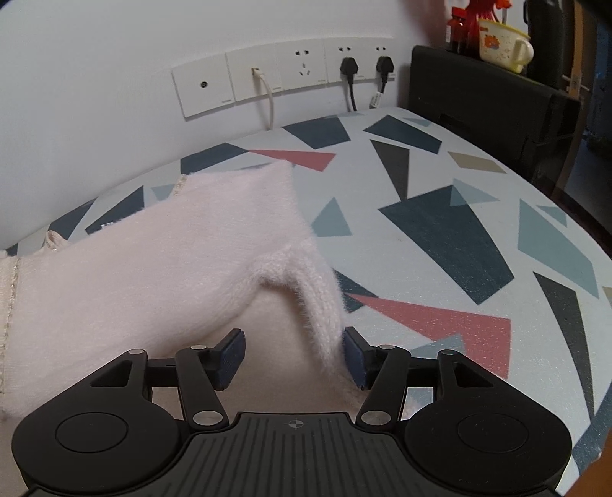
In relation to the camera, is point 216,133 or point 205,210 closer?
point 205,210

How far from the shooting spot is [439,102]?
41.1 cm

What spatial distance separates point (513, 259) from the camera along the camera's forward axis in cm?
21.7

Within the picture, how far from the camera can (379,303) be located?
20.9cm

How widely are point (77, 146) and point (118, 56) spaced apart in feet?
0.512

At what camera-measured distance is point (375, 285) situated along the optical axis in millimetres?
221

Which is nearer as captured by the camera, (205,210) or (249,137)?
(205,210)

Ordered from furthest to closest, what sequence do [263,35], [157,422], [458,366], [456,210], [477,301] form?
[263,35] → [456,210] → [477,301] → [458,366] → [157,422]

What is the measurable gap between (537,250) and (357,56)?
17.26 inches

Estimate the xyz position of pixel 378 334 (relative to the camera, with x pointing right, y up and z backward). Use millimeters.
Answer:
(62, -46, -193)

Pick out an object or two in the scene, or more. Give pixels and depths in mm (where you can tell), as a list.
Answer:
- wall socket strip (283, 78): 401 mm
- black cabinet (489, 103): 318 mm
- geometric-print cover (440, 229): 253 mm
- fluffy pale pink sweater (160, 275): 204 mm
- mug (505, 44)

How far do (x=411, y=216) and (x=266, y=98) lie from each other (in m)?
0.321

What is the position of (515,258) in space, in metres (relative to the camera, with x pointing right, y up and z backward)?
(0.221, 0.010, -0.218)

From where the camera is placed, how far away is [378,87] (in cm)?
47.0

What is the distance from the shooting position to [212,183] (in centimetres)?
30.5

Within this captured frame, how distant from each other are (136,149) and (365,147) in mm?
357

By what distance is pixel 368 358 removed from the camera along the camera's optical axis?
0.095m

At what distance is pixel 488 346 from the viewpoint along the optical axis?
0.170m
